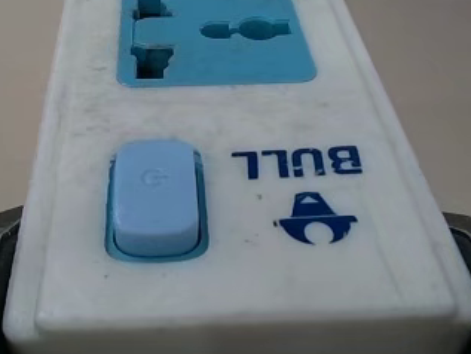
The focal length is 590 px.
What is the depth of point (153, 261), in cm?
6.9
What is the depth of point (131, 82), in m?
0.09
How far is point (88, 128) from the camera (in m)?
0.09
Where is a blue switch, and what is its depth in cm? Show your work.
Position in the image: (153, 201)
Endpoints: (110, 199), (198, 199)
Apparent size = 198 - 110 = 88 px
Actual size: about 1.1 cm
Depth = focal length * actual size / apparent size = 590 * 1.1 / 88 = 7.4 cm
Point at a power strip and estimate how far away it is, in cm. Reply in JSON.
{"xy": [238, 258], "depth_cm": 6.9}
